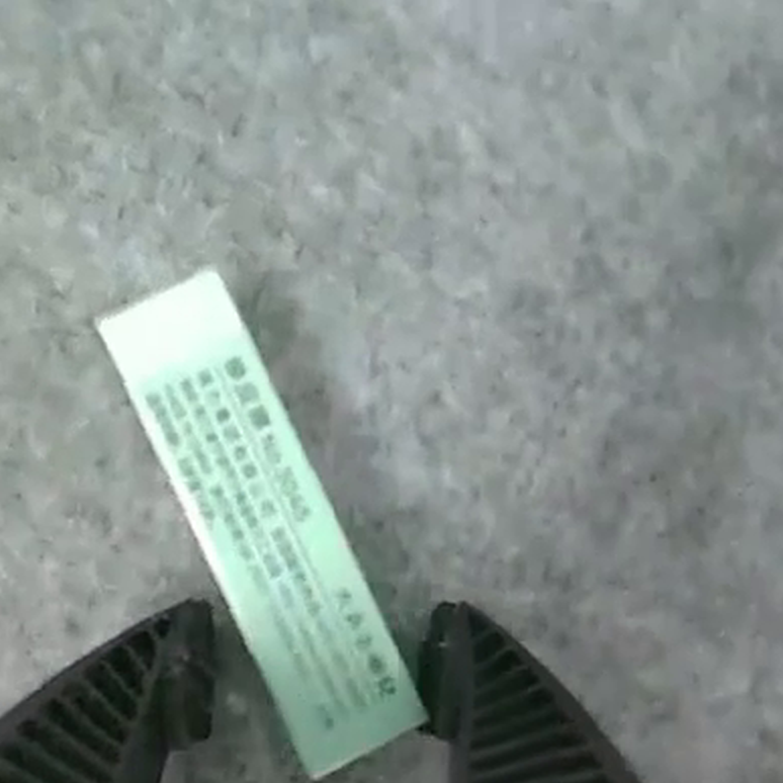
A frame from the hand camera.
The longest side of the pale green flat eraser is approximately 6.5 centimeters.
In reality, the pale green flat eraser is 1.7 centimeters wide.
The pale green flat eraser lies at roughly 11.6 centimeters from the camera.
